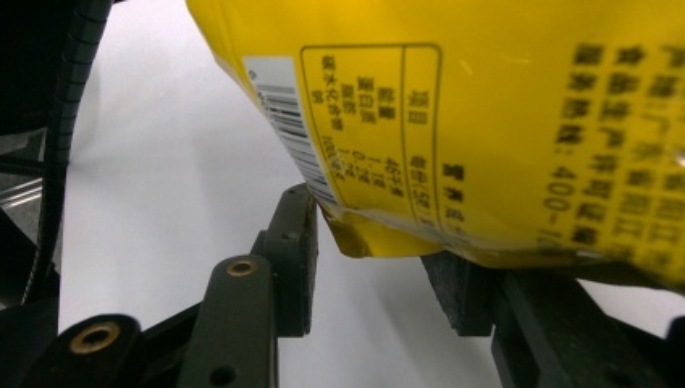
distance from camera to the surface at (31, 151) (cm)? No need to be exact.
116
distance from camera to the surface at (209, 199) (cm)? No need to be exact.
17
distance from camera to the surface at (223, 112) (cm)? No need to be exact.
21
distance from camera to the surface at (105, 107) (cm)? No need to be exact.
22
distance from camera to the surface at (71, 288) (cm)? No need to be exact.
15
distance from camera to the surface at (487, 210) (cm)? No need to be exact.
6
